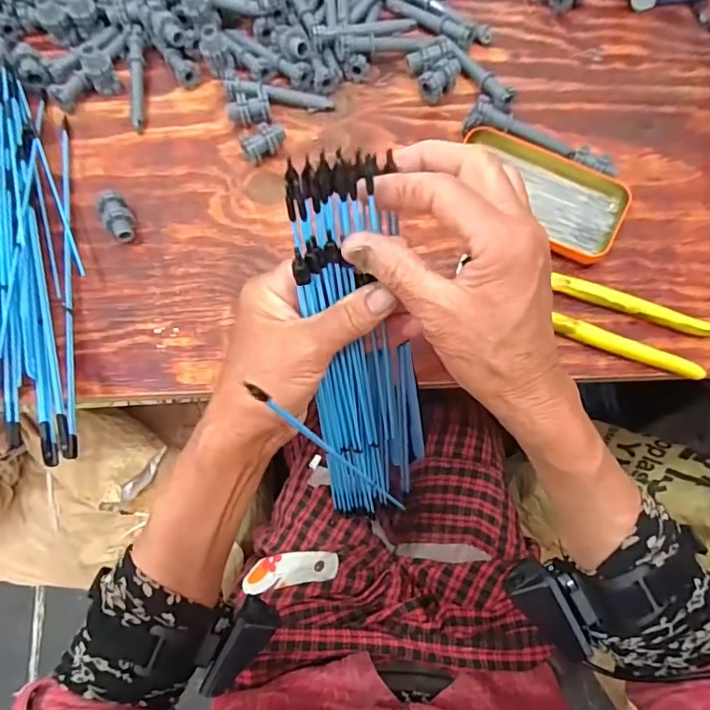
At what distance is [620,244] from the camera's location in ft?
1.481

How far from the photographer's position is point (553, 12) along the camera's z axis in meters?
0.558

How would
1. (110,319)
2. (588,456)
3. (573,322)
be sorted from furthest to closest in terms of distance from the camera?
(110,319) → (573,322) → (588,456)

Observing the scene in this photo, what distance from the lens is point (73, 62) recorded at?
544mm

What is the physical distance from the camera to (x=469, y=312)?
26.0cm

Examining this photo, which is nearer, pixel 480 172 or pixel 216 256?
pixel 480 172

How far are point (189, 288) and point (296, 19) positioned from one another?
28.1 centimetres

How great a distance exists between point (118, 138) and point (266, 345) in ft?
1.116

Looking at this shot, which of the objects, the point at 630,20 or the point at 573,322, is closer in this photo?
the point at 573,322

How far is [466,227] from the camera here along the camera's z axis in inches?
10.18

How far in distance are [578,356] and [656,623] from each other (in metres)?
0.206

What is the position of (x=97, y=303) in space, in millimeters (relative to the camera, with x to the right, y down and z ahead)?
(-211, -37, 461)

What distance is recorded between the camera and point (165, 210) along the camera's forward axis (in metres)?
0.490

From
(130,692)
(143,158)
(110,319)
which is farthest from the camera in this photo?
(143,158)

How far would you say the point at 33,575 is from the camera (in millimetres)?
935

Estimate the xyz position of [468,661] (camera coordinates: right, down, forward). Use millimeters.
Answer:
(111, 300, 468)

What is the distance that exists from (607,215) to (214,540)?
0.403m

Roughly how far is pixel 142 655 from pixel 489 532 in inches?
15.03

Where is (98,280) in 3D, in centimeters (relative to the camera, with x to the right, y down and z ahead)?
(-21.4, -5.6, 47.1)

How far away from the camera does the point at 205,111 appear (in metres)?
0.532

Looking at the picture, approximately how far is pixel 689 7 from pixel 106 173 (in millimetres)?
573

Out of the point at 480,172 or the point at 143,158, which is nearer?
the point at 480,172

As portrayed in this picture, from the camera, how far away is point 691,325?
0.411 meters
